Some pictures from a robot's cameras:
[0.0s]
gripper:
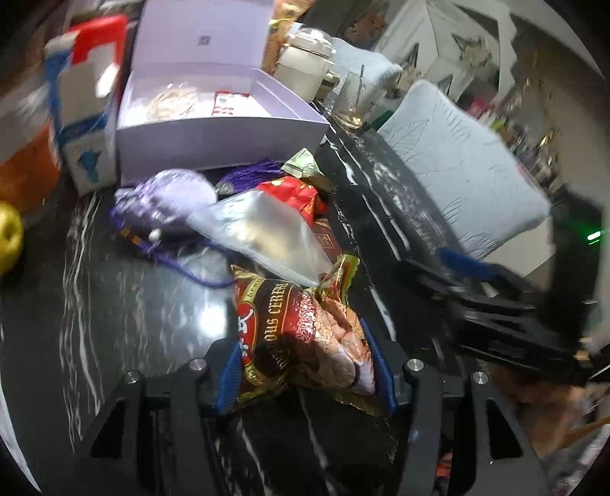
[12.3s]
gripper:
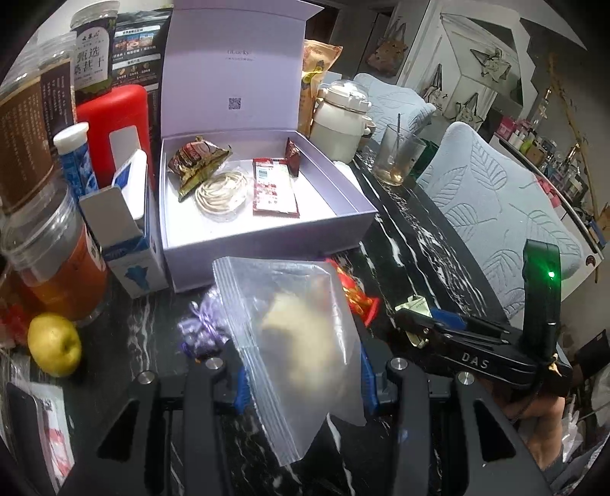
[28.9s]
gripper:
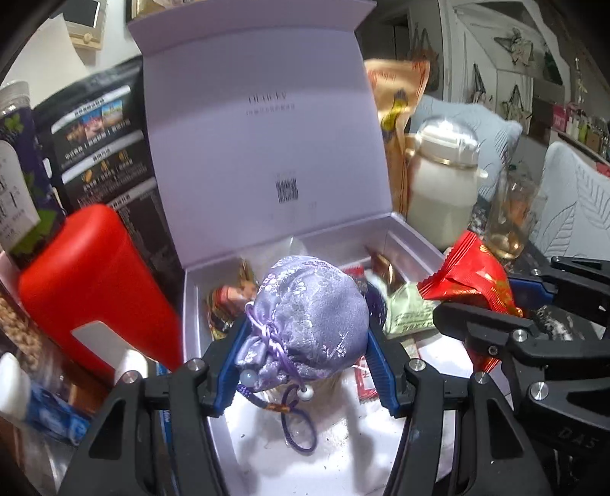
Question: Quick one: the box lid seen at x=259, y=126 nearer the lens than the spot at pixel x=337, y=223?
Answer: Yes

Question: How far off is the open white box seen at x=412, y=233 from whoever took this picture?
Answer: Roughly 216 mm

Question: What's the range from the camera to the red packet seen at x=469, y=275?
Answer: Roughly 92 mm

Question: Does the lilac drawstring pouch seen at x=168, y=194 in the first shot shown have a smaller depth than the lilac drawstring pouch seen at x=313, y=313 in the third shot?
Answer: No

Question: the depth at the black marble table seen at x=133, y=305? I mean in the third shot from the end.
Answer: Roughly 117 mm

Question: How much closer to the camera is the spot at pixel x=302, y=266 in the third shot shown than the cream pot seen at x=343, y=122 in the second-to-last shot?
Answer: 234 mm

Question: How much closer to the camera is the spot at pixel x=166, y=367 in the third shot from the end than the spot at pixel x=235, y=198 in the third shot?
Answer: 84 mm

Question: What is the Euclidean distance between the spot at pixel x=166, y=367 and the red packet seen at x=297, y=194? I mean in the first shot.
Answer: Roughly 152 mm

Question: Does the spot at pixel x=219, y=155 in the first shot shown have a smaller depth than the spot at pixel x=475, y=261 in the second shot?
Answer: Yes

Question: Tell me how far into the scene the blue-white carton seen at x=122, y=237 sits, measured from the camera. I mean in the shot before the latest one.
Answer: Roughly 126 mm

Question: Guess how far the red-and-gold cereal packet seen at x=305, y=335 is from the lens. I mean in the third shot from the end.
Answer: Roughly 86 mm

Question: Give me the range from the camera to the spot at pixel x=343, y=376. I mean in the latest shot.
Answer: Roughly 167 mm

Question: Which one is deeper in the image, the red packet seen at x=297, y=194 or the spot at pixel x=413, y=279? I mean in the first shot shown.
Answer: The red packet seen at x=297, y=194

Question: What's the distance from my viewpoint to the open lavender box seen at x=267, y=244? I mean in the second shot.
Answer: Roughly 206 mm

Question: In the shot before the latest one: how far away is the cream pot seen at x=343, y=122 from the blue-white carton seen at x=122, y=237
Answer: Roughly 360 mm

